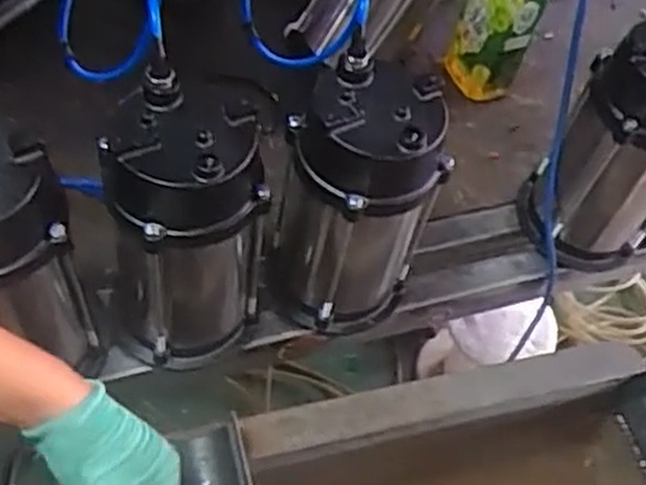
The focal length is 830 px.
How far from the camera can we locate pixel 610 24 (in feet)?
3.931

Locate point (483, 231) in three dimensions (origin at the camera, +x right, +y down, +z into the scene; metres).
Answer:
(0.179, -0.013, 0.913)

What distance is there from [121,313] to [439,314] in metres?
0.328

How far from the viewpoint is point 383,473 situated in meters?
0.904

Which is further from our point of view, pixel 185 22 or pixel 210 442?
pixel 185 22

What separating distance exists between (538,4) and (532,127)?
0.154 meters

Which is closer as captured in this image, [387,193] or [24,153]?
[24,153]

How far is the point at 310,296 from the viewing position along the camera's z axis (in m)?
0.767

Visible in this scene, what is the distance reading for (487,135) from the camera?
3.266 ft

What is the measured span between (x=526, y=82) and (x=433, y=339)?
0.686 m

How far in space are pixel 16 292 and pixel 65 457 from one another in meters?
0.161

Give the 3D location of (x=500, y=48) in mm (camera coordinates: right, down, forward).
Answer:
(205, -223, 949)

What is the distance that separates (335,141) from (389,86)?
8.8 centimetres

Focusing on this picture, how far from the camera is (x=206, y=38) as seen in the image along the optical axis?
101.4 cm

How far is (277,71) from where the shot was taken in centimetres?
96.1

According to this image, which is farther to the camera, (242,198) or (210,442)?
(210,442)

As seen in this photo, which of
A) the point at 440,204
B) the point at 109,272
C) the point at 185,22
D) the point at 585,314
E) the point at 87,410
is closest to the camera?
the point at 87,410

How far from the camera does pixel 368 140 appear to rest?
62.7cm

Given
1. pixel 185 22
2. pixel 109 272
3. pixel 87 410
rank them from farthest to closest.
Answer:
pixel 185 22, pixel 109 272, pixel 87 410

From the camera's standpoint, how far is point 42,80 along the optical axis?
0.960 m

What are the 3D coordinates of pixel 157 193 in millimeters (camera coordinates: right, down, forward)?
(-119, -35, 597)

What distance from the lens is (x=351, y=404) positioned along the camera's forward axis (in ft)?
2.550
